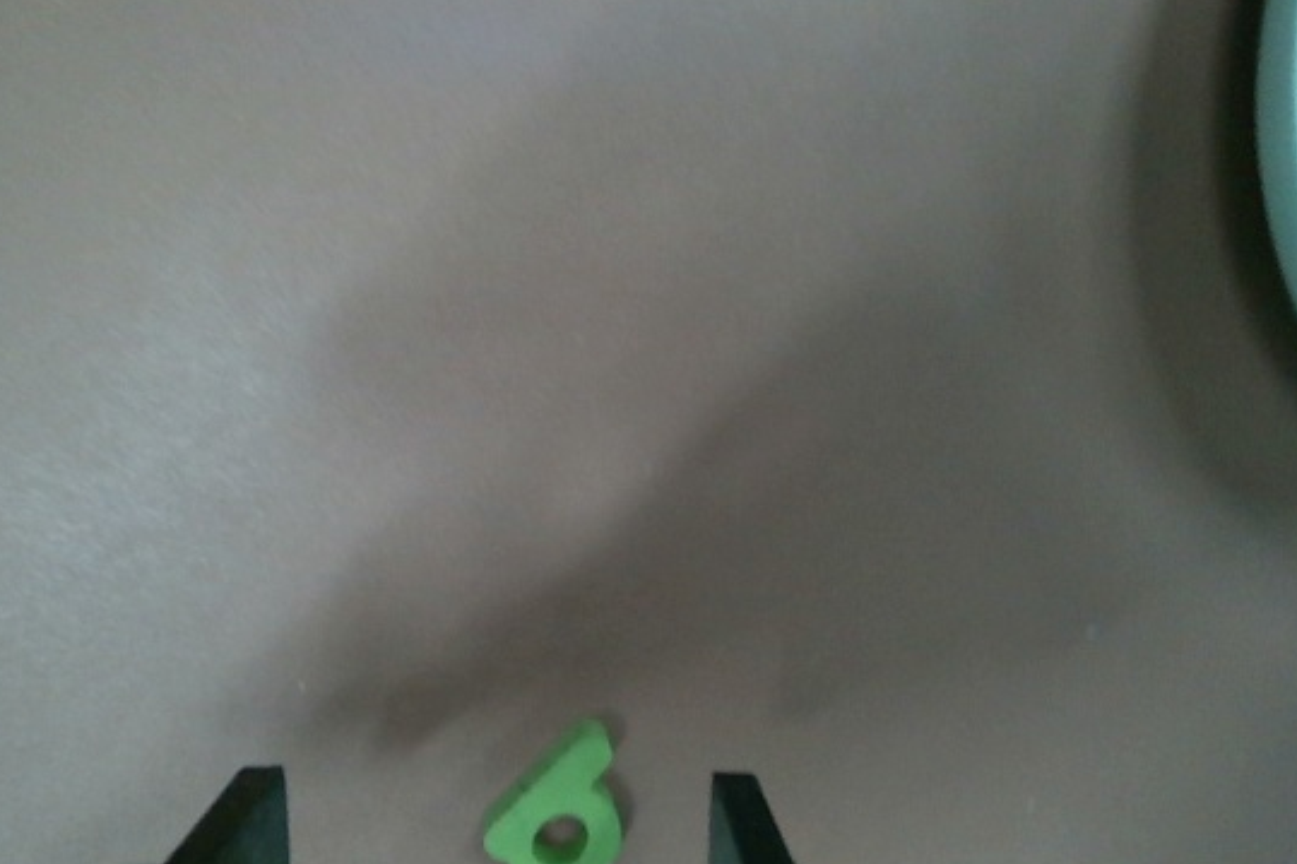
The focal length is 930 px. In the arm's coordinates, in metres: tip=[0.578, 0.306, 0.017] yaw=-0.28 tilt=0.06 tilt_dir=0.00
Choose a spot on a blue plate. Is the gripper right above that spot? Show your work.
Blue plate: pixel (1295, 27)
Spot straight below the gripper: (505, 752)
Gap right in the image: about 0.137 m
Gap up in the image: about 0.134 m
Image right, in the arm's axes = (cos(yaw), sin(yaw)) = (cos(-0.28), sin(-0.28)) = (0.961, -0.276)
Image up, in the arm's axes = (-sin(yaw), cos(yaw)) = (0.276, 0.961)
Move = gap right * image right + gap up * image up = 0.137 * (0.961, -0.276) + 0.134 * (0.276, 0.961) = (0.169, 0.091) m
Goal = tip + move = (0.578, 0.306) + (0.169, 0.091) = (0.747, 0.397) m
Distance to move = sqrt(0.169^2 + 0.091^2) = 0.192 m
Lined up (within 0.02 m)? 0.192 >= 0.02, so no
